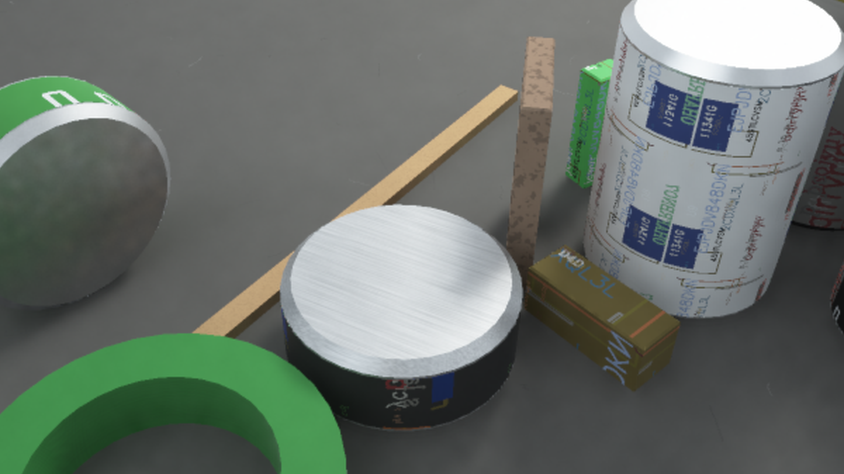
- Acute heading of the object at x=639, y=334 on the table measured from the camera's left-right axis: 49°
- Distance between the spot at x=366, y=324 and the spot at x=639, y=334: 9.4 centimeters
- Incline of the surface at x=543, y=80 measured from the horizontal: 1°
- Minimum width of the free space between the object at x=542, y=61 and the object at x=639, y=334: 0.5 centimeters
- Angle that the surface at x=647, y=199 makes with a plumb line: 0°
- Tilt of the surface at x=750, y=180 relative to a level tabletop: 90°
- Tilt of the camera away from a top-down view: 49°
